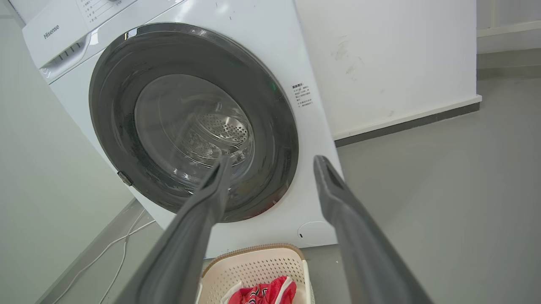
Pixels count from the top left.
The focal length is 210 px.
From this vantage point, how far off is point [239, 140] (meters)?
Approximately 0.547 meters.
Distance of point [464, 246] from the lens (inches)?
Its depth is about 20.3 inches.
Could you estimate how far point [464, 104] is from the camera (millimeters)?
Roughly 917 millimeters from the viewpoint.
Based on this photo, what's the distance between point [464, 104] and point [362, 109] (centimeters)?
The distance is about 44.7 centimeters.
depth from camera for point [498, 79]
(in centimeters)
The depth is 103.2 centimeters.
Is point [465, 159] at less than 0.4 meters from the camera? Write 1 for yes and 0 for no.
0
